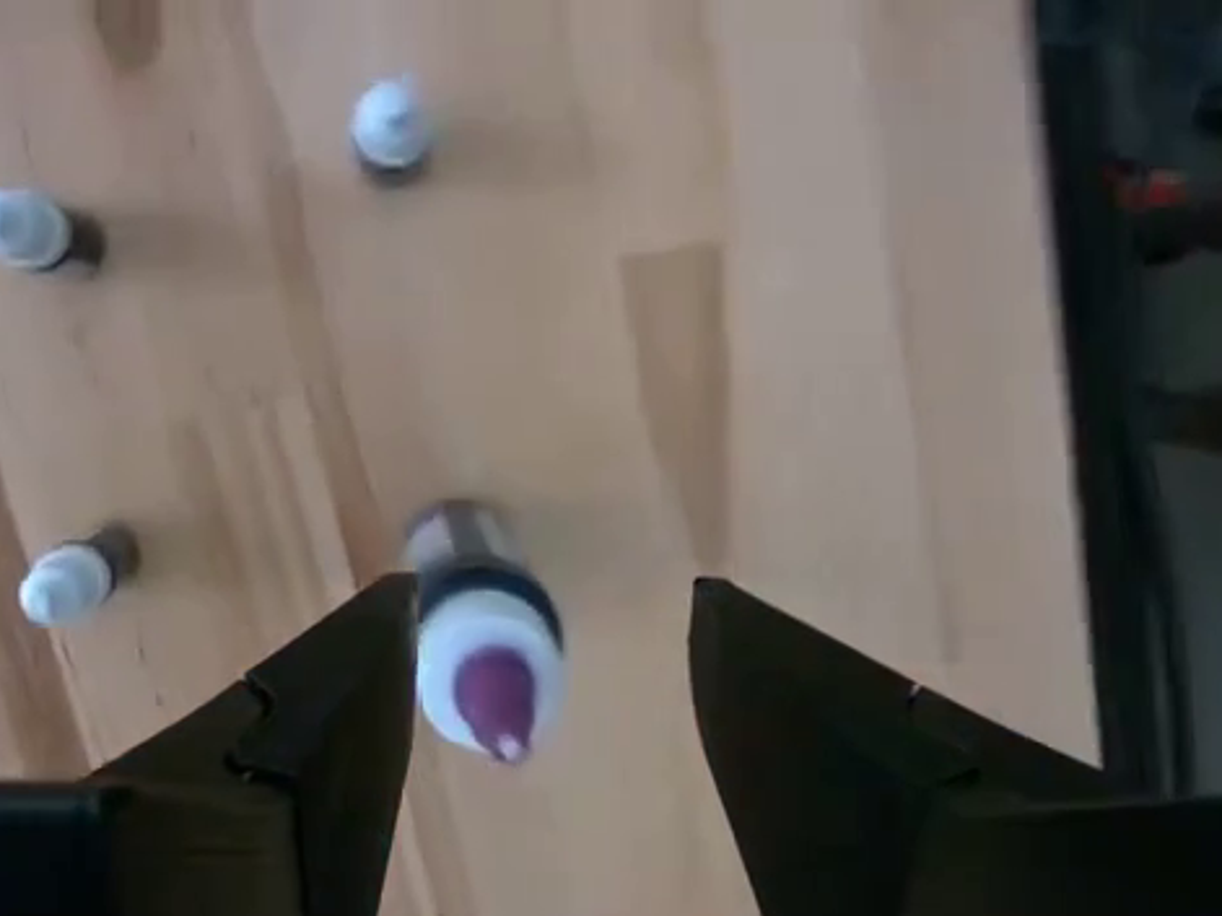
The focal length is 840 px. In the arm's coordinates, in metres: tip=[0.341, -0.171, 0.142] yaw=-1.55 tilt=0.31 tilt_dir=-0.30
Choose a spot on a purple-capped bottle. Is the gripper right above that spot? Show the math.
Purple-capped bottle: pixel (489, 621)
Spot straight below the gripper: (501, 541)
Error right in the picture ~ -0.006 m
Error up in the picture ~ -0.010 m
Picture right, in the arm's axes = (cos(yaw), sin(yaw)) = (cos(-1.55), sin(-1.55)) = (0.021, -1.000)
Picture up, in the arm's axes = (-sin(yaw), cos(yaw)) = (1.000, 0.021)
Move = error right * picture right + error up * picture up = -0.006 * (0.021, -1.000) + (-0.010) * (1.000, 0.021) = (-0.010, 0.006) m
New position = tip + move = (0.341, -0.171) + (-0.010, 0.006) = (0.331, -0.165) m
Distance to move = sqrt((-0.010)**2 + 0.006**2) = 0.012 m
Lined up (within 0.02 m)? 0.012 < 0.02, so yes
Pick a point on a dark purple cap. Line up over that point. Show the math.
Dark purple cap: pixel (494, 673)
Spot straight below the gripper: (501, 541)
Error right in the picture ~ -0.006 m
Error up in the picture ~ -0.017 m
Picture right, in the arm's axes = (cos(yaw), sin(yaw)) = (cos(-1.55), sin(-1.55)) = (0.021, -1.000)
Picture up, in the arm's axes = (-sin(yaw), cos(yaw)) = (1.000, 0.021)
Move = error right * picture right + error up * picture up = -0.006 * (0.021, -1.000) + (-0.017) * (1.000, 0.021) = (-0.017, 0.006) m
New position = tip + move = (0.341, -0.171) + (-0.017, 0.006) = (0.324, -0.165) m
Distance to move = sqrt((-0.017)**2 + 0.006**2) = 0.018 m
Lined up to begin with (within 0.02 m)? 0.018 < 0.02, so yes
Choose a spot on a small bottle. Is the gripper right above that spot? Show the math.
Small bottle: pixel (73, 579)
Spot straight below the gripper: (501, 541)
Error right in the picture ~ -0.101 m
Error up in the picture ~ -0.010 m
Picture right, in the arm's axes = (cos(yaw), sin(yaw)) = (cos(-1.55), sin(-1.55)) = (0.021, -1.000)
Picture up, in the arm's axes = (-sin(yaw), cos(yaw)) = (1.000, 0.021)
Move = error right * picture right + error up * picture up = -0.101 * (0.021, -1.000) + (-0.010) * (1.000, 0.021) = (-0.012, 0.101) m
New position = tip + move = (0.341, -0.171) + (-0.012, 0.101) = (0.329, -0.070) m
Distance to move = sqrt((-0.012)**2 + 0.101**2) = 0.102 m
Lined up (within 0.02 m)? 0.102 >= 0.02, so no
